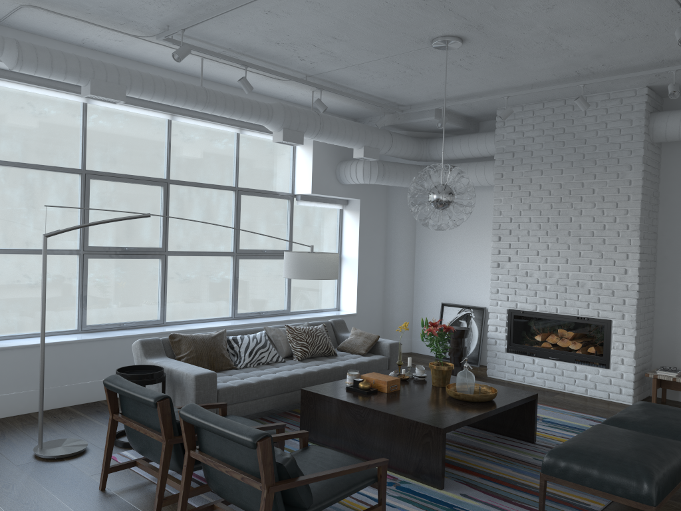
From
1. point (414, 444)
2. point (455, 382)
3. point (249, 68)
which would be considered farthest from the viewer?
point (249, 68)

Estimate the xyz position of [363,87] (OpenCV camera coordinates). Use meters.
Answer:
(0.25, -1.80, 6.33)

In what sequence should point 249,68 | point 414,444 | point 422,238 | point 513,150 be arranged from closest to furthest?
point 414,444
point 249,68
point 513,150
point 422,238

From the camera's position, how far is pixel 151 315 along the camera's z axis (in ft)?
73.2

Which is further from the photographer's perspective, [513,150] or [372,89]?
[513,150]

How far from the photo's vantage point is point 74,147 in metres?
20.1

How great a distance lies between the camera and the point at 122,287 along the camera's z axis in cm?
2133

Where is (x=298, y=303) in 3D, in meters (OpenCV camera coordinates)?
(-2.09, 2.36, 29.24)

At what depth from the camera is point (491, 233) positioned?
773cm

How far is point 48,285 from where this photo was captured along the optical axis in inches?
736

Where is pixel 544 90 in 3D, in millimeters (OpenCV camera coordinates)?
(2041, -1655, 5907)

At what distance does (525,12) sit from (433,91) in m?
2.23

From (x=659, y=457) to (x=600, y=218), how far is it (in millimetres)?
3553

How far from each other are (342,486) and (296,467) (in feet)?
1.33

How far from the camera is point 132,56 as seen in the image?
552 cm

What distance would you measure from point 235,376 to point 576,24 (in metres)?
3.84

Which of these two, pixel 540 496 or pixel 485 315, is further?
pixel 485 315

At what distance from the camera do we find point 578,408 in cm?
581

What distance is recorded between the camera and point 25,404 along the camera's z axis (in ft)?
16.5

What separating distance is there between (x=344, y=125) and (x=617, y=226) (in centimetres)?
312

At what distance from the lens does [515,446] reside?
15.1 feet

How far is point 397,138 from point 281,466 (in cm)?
544

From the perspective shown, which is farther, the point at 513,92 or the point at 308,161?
the point at 308,161
